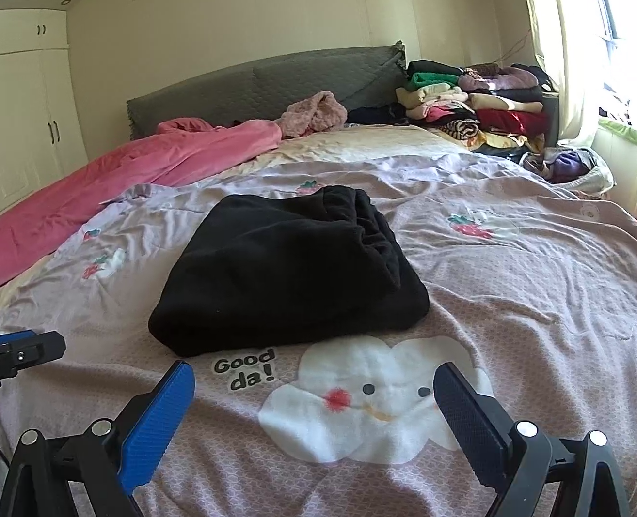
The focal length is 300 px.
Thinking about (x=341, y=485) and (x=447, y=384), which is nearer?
(x=447, y=384)

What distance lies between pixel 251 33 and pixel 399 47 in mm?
1109

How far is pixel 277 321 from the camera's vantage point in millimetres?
187

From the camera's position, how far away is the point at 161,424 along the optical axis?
0.242 feet

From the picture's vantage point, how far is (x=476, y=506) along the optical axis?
0.087 metres

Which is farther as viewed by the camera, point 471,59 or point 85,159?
point 85,159

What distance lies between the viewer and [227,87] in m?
1.837

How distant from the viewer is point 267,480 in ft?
0.397

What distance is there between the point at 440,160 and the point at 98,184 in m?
1.006

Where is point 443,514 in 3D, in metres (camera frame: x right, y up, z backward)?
(0.058, -0.114, -0.088)

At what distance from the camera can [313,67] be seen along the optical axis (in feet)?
5.844

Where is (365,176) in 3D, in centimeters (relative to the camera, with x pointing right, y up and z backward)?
(8.0, 14.1, -49.2)

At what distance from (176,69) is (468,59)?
7.759 feet

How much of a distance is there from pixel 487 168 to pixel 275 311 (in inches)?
22.10

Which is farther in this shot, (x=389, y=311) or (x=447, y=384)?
(x=389, y=311)

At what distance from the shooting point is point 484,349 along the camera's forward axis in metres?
0.166

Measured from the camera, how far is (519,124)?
1.285 metres

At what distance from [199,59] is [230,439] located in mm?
2568

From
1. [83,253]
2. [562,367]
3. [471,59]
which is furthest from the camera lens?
[471,59]

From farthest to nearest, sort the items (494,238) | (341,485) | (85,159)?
(85,159) → (494,238) → (341,485)

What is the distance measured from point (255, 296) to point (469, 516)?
0.180 meters

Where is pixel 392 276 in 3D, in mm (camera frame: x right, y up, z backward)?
(47, -11, -186)

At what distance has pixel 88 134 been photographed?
202.4 cm
